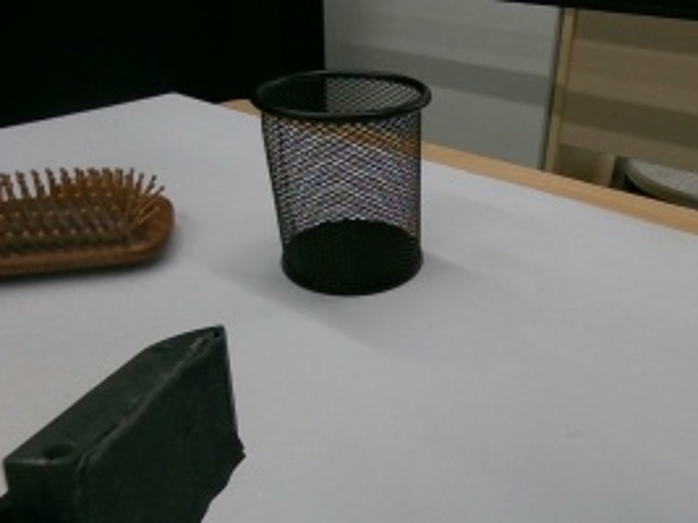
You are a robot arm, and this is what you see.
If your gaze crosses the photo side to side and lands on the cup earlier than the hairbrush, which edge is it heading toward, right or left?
left
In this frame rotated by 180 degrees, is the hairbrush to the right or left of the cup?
right
